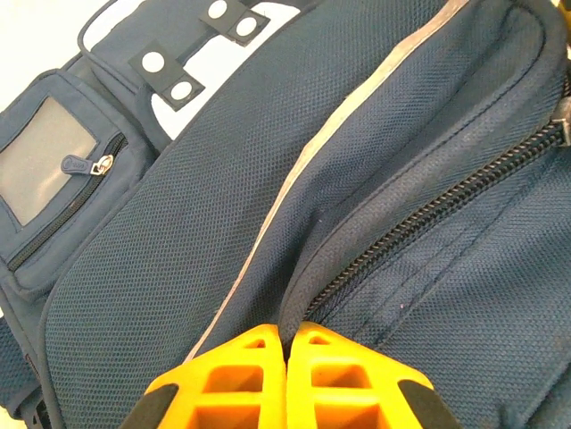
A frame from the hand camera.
> Range to point (x=417, y=110)?
A: 2 inches
B: 4 inches
C: 8 inches
D: 16 inches
B
> What's the camera's distance to point (x=380, y=281)?
A: 4 inches
B: 2 inches
A
> Not the pixel distance, the real one: how far is point (x=426, y=60) from point (x=374, y=138)?
A: 1 inch
B: 2 inches
A
> Would you say point (x=53, y=83) or point (x=426, y=60) is farther from the camera?
A: point (x=53, y=83)
B: point (x=426, y=60)
A
> does point (x=244, y=290) exceed 6 inches in distance from the camera
A: Yes
B: No
B
> For this image, determine the depth of point (x=374, y=138).
A: 6 inches
B: 3 inches
C: 4 inches
D: 2 inches
C
> Point (x=433, y=96) — depth? Roughly is fine.
4 inches
> How far is point (x=53, y=83) located from point (x=433, y=96)?
A: 11 inches
B: 16 inches
A
